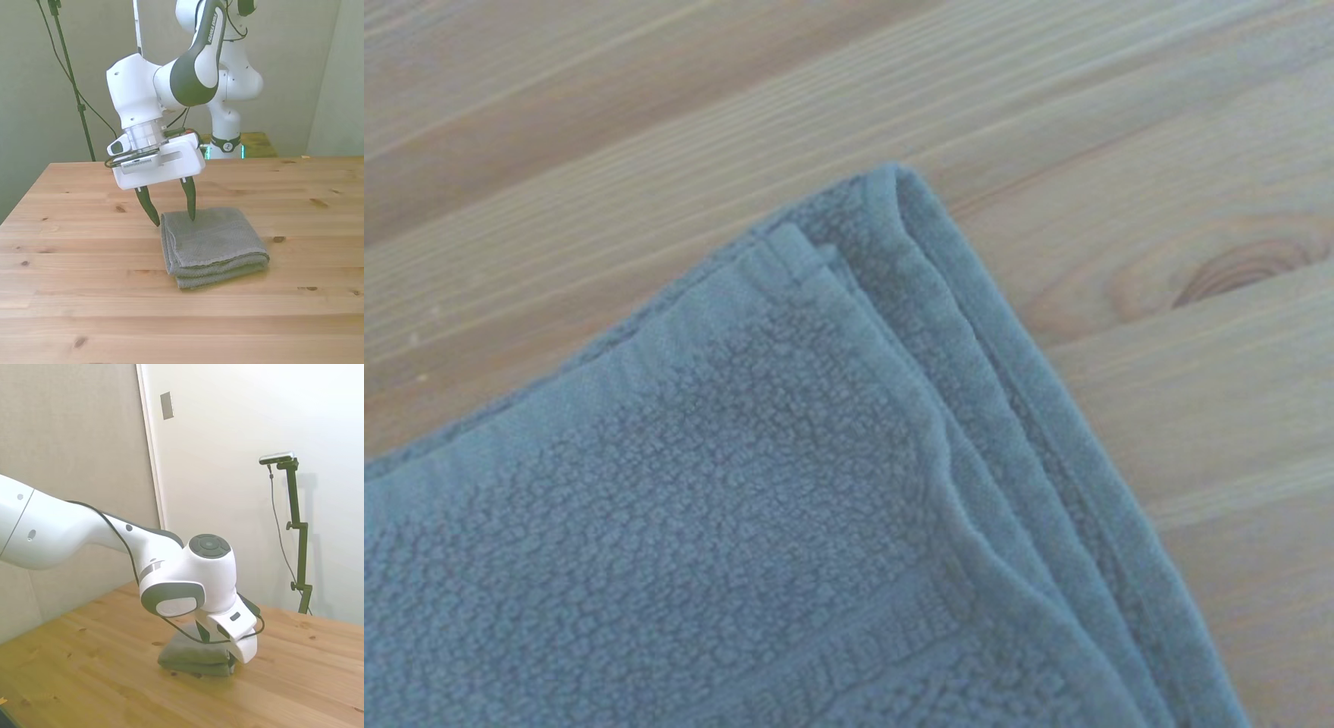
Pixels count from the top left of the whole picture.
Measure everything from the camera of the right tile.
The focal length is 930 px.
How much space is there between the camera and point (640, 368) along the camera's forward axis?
24.8cm

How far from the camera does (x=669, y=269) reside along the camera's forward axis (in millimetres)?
263

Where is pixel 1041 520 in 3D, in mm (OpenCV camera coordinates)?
(44, 34, 210)

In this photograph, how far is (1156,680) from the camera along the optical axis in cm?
19.5

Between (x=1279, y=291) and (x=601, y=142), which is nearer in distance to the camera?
(x=1279, y=291)

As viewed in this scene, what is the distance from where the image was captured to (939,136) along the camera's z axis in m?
0.248

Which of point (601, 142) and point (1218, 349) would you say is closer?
point (1218, 349)

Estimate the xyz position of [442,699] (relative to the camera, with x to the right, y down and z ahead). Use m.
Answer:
(-0.102, 0.084, 0.237)

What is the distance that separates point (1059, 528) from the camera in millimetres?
208

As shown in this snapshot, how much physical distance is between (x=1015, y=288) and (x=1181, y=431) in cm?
5.2

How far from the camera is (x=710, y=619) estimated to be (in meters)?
0.224

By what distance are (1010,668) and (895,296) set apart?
0.092 m

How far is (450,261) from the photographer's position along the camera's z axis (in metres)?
0.291

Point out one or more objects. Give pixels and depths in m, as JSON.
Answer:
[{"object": "towel", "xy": [745, 518], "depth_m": 0.229}]

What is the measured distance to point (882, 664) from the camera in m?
0.210

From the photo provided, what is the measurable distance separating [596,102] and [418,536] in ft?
0.454

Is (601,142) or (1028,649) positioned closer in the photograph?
(1028,649)

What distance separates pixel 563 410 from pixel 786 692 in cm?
9.6
